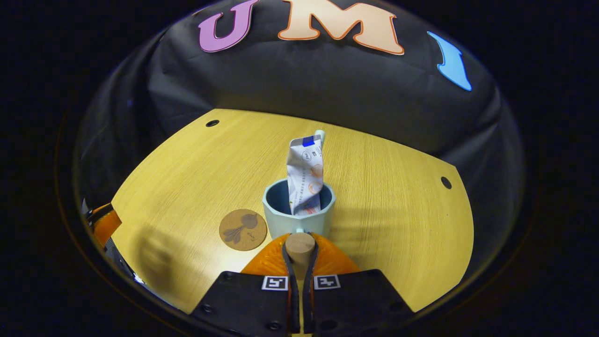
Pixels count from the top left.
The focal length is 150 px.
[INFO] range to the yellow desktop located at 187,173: 27.9 cm
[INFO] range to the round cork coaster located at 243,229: 20.6 cm
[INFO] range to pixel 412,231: 19.6 cm
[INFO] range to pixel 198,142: 37.2 cm
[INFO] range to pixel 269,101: 48.3 cm
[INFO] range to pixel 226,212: 22.5 cm
